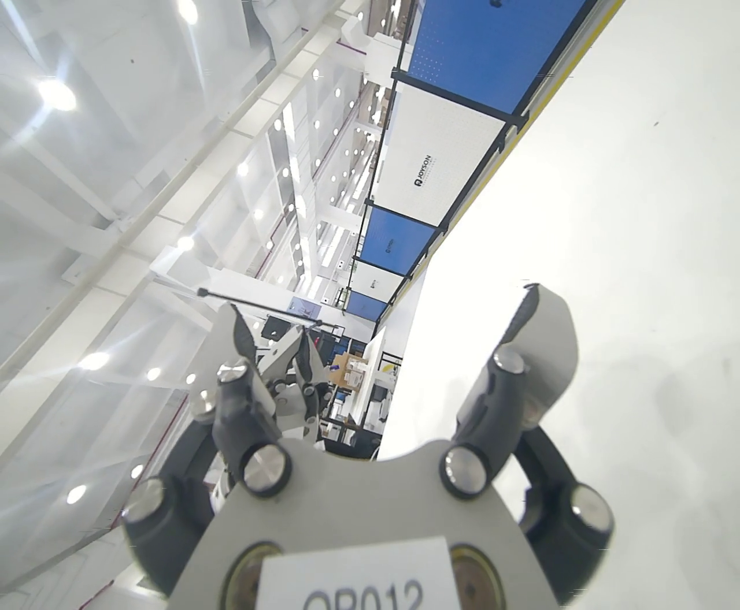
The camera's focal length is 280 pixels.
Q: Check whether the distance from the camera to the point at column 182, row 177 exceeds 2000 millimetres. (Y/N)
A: Y
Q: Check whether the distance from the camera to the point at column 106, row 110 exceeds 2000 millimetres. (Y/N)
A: Y
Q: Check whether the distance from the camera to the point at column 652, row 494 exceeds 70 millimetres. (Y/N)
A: Y
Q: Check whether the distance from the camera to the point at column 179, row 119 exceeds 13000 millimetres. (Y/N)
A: N
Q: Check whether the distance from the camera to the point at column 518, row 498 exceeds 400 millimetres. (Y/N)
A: N
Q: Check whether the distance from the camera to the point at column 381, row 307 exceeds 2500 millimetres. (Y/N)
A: Y
